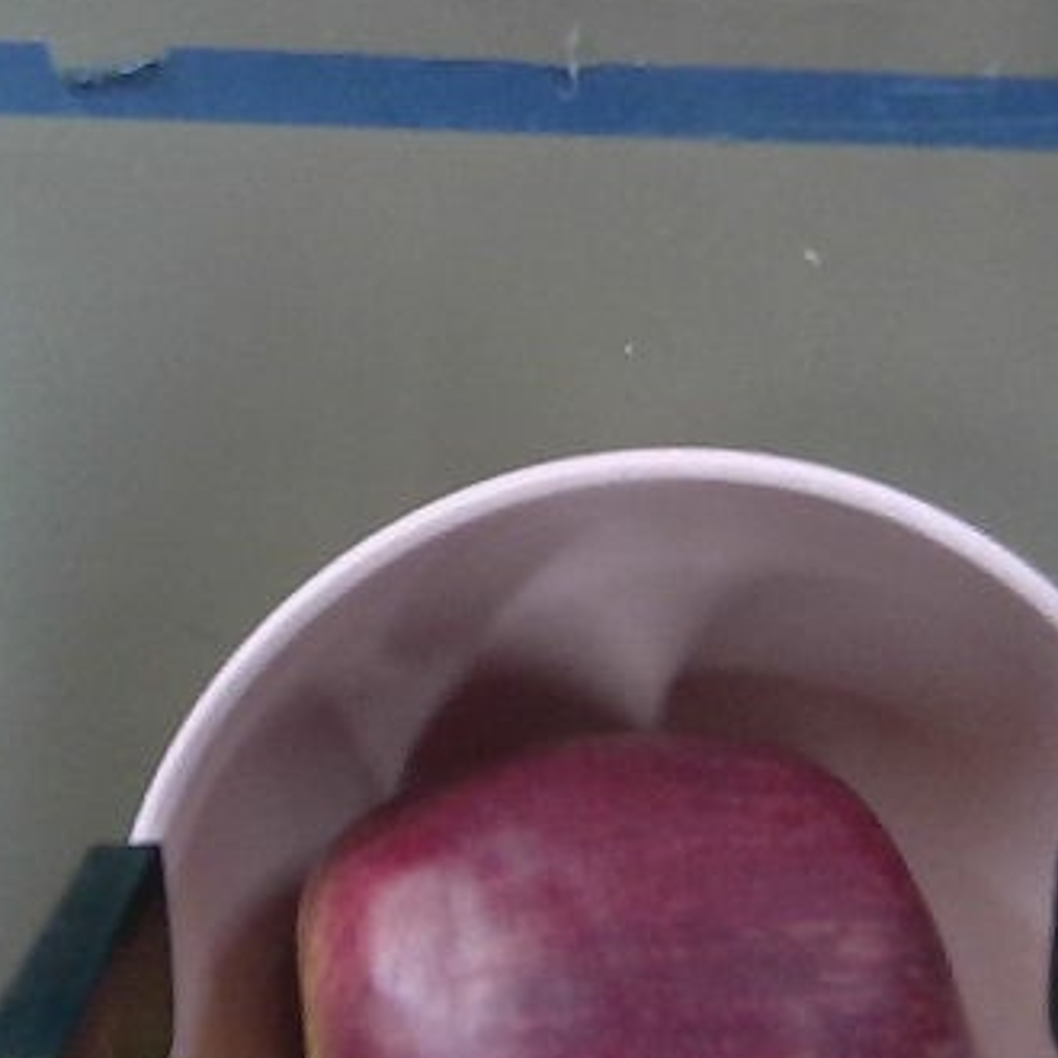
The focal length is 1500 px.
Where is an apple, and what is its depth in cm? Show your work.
Position in the image: (639, 1046)
Edge pixels: (306, 1022), (963, 1022)
Size in pixels = 963 − 306 = 657 px
Actual size ≈ 6.9 cm
Distance = focal length × actual size ÷ size in pixels = 1500 × 6.9 ÷ 657 = 15.8 cm
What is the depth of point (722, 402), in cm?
20.8
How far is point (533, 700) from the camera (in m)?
0.204
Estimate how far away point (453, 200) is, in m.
0.205
